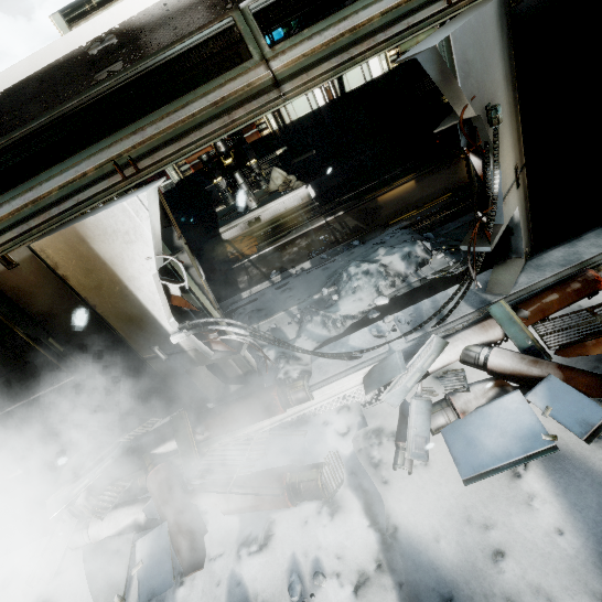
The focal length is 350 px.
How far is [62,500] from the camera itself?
4461mm

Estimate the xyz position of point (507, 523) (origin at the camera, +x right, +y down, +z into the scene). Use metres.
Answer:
(1.62, 1.73, 2.79)

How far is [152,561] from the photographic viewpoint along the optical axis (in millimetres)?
3635

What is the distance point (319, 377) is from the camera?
4251mm

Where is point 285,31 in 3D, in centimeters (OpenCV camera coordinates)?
(-40, -686, 866)

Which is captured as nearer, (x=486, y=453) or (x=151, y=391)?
(x=486, y=453)

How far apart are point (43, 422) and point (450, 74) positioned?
18.9 feet

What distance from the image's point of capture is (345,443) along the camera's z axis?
3.77m

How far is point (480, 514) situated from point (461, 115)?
3.18 m

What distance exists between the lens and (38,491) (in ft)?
16.4

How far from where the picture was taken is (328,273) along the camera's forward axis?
260 inches

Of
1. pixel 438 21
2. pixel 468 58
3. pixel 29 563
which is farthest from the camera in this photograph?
pixel 29 563

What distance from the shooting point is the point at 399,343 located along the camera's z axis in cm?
408

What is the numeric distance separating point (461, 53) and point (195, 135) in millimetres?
2395

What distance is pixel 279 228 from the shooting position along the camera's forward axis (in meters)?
9.51

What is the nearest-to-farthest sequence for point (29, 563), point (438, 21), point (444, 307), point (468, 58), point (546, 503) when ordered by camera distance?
1. point (468, 58)
2. point (546, 503)
3. point (438, 21)
4. point (444, 307)
5. point (29, 563)

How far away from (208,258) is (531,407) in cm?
866

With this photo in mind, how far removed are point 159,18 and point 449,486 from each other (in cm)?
644

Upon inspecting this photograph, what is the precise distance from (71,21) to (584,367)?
10085mm

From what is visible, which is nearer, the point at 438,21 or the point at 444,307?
the point at 438,21

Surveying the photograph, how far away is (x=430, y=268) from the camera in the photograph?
482 cm

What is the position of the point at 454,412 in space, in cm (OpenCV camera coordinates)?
(143, 103, 327)

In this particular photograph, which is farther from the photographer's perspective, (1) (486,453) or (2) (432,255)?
(2) (432,255)
